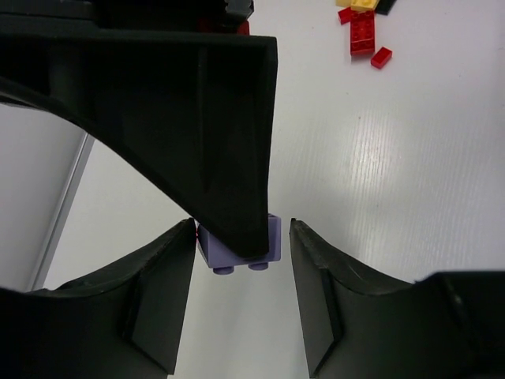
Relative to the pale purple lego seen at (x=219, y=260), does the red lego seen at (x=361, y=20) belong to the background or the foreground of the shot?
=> the background
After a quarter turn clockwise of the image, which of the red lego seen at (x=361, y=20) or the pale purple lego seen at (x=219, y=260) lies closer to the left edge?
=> the pale purple lego
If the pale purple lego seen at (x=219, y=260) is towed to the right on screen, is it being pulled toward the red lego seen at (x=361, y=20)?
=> yes
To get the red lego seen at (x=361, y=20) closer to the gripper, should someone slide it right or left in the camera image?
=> left
